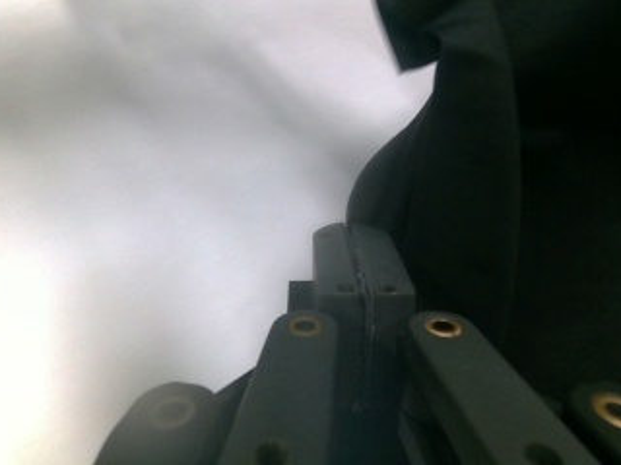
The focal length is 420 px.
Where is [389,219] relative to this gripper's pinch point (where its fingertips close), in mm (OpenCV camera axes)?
(13, -10, 5)

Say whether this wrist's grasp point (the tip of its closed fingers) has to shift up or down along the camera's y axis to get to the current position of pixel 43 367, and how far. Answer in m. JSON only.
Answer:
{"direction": "down", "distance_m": 0.033}

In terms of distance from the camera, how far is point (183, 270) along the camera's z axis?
134 mm

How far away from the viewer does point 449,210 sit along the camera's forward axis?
10.4cm

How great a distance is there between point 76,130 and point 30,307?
0.250 feet

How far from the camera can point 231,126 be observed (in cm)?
16.5

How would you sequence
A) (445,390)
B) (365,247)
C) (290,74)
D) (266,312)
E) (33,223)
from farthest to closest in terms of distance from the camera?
(290,74) → (33,223) → (266,312) → (365,247) → (445,390)

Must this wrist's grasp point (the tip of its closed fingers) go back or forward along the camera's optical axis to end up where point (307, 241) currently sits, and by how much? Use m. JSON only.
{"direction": "forward", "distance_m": 0.024}

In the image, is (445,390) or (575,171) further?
(575,171)

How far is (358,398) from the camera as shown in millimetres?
83

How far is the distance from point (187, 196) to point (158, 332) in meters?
0.05

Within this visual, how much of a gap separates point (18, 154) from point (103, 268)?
72mm

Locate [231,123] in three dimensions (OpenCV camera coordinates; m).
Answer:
(-0.031, -0.043, 0.166)

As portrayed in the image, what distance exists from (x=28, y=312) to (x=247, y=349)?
72 mm

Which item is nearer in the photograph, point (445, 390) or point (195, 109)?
point (445, 390)

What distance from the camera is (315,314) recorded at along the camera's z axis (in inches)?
2.87

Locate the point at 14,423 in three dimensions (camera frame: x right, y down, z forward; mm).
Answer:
(-81, 52, 115)

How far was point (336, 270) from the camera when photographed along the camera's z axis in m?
0.09

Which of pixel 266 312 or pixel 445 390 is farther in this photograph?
pixel 266 312

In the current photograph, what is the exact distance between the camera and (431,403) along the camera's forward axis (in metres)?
0.06

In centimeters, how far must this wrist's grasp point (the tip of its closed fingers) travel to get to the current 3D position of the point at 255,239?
3.7

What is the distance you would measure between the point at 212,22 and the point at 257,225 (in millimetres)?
119

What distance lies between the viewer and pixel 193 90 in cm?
17.8

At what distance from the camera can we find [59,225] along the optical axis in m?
0.15

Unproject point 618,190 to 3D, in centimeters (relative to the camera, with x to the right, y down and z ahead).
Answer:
(10.4, -1.4, 14.2)

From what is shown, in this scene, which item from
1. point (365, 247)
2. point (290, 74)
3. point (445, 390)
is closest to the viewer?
point (445, 390)

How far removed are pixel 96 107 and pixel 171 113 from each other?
0.04 metres
